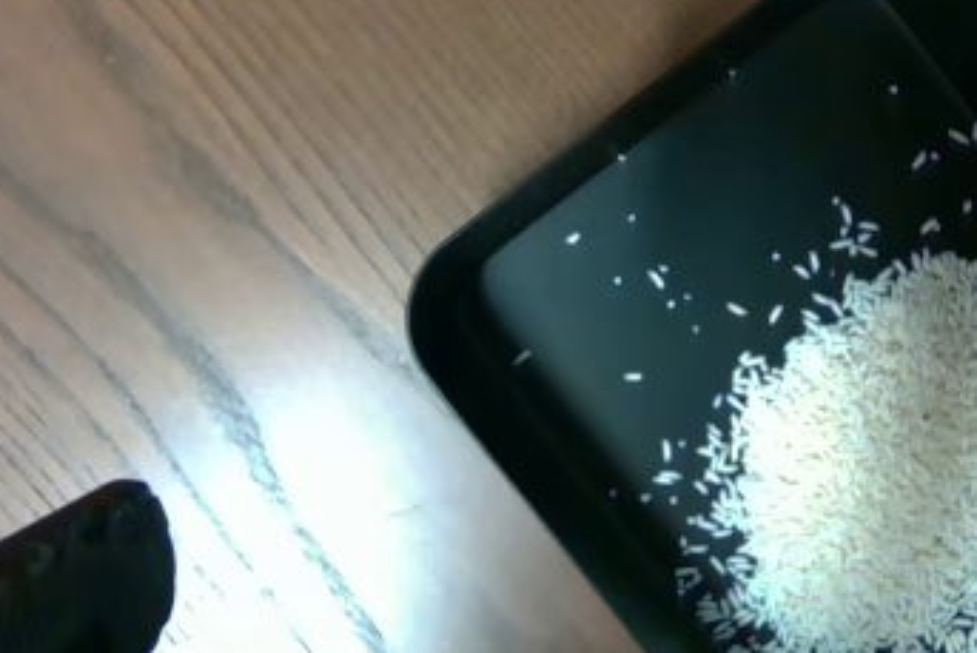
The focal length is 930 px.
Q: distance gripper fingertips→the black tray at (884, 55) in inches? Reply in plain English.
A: approx 8.9 inches
